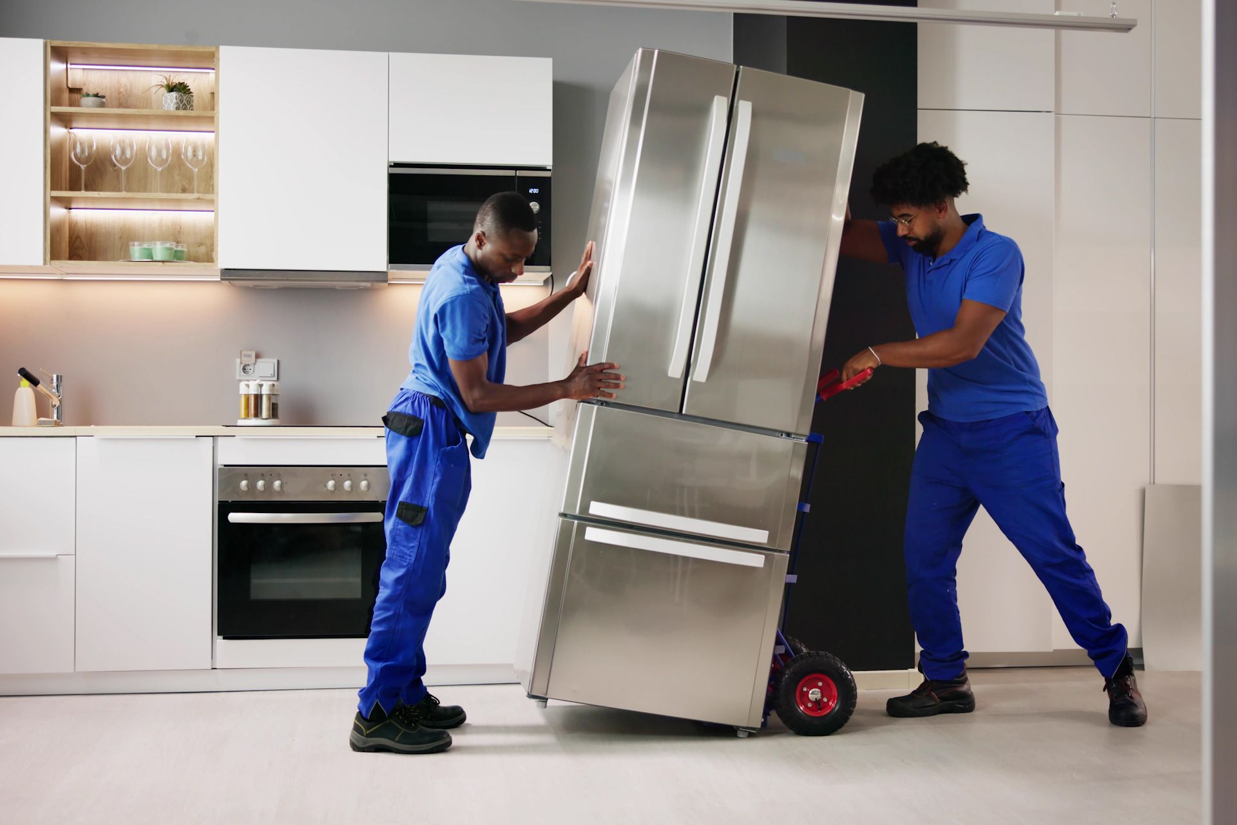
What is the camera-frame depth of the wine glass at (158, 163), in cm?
378.3
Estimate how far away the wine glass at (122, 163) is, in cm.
372.1
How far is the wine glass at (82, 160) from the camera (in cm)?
368.4
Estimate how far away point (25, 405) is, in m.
3.594
